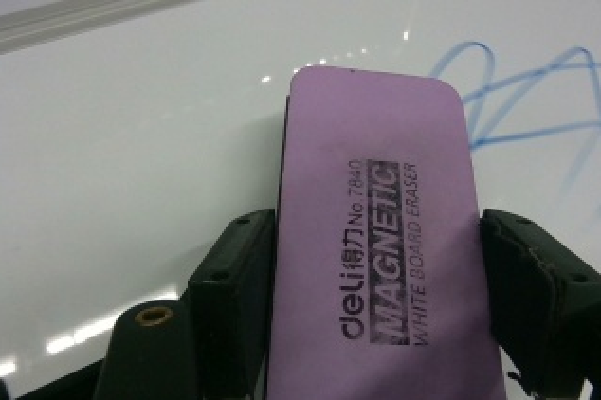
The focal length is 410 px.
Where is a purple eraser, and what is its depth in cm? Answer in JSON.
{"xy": [385, 378], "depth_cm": 7.7}
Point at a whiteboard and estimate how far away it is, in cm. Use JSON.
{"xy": [112, 127], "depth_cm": 13.9}
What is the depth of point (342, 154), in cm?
9.6
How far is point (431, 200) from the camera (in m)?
0.094
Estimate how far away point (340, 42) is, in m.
0.165
